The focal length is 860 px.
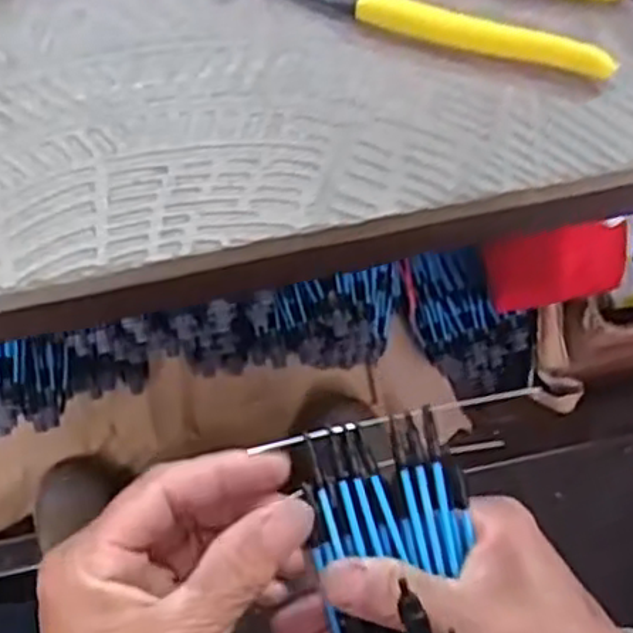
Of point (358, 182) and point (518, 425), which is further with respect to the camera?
point (518, 425)

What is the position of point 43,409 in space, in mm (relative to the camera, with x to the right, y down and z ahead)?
(-245, 83, 760)

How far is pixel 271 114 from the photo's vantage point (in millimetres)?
354

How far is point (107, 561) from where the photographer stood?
25.6 cm

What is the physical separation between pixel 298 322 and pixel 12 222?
18.20 inches

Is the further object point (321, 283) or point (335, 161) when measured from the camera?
point (321, 283)

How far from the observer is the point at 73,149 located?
34.2 cm

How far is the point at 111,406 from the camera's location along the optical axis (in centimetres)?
86.9

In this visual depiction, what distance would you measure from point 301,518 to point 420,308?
0.662m

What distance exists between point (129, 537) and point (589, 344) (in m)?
0.780

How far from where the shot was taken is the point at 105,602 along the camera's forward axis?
0.250m

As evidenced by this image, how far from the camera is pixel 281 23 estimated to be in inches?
14.61

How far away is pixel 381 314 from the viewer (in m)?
0.910

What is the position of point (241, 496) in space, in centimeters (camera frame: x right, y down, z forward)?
(-2.5, 6.0, 28.2)

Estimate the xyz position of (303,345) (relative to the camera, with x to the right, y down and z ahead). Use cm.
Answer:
(-1.2, 2.7, 78.4)

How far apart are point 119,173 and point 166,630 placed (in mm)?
178

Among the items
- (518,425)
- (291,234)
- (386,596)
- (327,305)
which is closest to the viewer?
(386,596)

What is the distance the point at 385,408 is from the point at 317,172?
60.2 centimetres

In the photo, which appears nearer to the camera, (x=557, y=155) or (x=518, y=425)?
(x=557, y=155)

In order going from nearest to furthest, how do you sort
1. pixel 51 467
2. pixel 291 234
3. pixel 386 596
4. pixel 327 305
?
pixel 386 596 < pixel 291 234 < pixel 327 305 < pixel 51 467

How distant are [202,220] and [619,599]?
904 millimetres

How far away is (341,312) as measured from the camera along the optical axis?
0.748 metres

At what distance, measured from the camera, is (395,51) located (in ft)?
1.205
